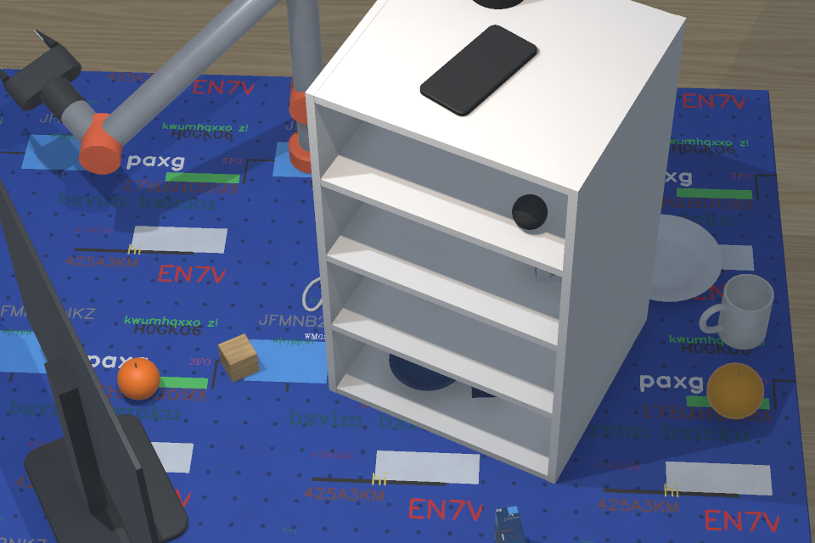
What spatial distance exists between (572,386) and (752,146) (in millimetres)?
704

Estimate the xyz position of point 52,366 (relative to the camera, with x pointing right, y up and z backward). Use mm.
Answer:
(-443, -119, -2335)

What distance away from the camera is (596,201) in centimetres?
218.7

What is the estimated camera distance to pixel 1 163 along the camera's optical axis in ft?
9.669

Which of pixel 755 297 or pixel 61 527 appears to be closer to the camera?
pixel 61 527

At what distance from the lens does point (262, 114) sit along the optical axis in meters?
3.006

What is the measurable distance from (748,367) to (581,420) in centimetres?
24.6

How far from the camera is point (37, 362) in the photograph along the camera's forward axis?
2692 mm

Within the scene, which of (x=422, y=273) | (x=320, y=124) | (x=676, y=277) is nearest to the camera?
(x=320, y=124)

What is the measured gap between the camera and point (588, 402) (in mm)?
2557

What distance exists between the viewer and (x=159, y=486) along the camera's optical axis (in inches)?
100.02

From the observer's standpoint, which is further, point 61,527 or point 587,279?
point 61,527

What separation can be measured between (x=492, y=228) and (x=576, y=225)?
14.5cm

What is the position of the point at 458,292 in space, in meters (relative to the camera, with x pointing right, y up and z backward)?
(0.064, -0.026, -2.376)

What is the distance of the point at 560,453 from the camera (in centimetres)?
250.8

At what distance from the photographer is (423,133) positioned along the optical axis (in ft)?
7.070

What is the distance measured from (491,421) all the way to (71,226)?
735 millimetres
